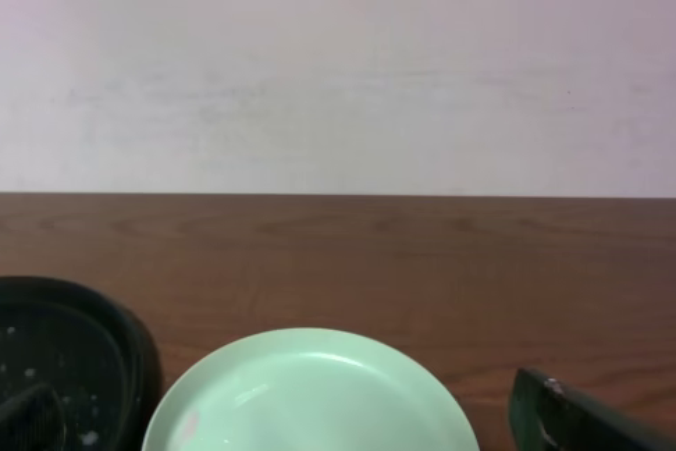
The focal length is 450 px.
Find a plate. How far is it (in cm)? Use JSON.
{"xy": [306, 416], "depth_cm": 29.9}
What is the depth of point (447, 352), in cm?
35.1
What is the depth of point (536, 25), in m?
0.483
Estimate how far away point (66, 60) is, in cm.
59.4
